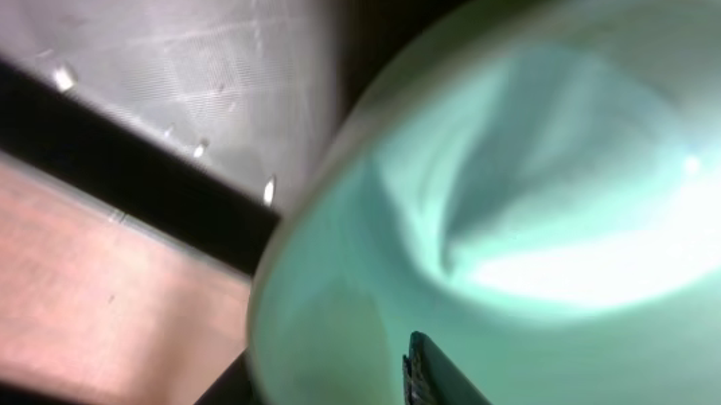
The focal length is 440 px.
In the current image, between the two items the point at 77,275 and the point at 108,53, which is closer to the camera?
the point at 108,53

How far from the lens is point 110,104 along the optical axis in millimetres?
91

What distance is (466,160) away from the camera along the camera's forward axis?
3.71 inches

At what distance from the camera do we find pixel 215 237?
0.116 m

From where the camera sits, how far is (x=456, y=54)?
0.267ft

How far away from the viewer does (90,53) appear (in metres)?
0.084

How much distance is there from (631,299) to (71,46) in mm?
147

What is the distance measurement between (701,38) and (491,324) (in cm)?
7.8

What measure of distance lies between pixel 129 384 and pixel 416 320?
4.89 inches

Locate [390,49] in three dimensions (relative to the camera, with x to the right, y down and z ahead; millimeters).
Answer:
(6, -30, 86)

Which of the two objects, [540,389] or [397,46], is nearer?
[397,46]

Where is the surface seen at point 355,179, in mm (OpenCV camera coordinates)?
(-1, -5, 95)

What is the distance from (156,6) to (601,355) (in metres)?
0.144

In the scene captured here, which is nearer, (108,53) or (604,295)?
(108,53)

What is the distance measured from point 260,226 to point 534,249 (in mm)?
69

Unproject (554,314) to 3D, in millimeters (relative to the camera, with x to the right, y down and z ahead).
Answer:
(53, 31, 122)

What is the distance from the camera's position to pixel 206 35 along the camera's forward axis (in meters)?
0.082

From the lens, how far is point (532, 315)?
0.399ft

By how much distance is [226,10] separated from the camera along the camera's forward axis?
8.0 centimetres

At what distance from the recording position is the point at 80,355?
0.498 feet

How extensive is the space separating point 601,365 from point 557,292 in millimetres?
34
